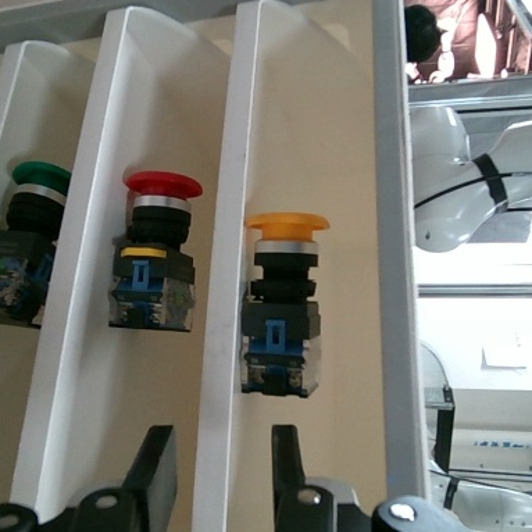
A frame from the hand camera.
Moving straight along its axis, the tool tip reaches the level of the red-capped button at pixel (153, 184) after 0.10 metres.
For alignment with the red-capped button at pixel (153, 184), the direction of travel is left.
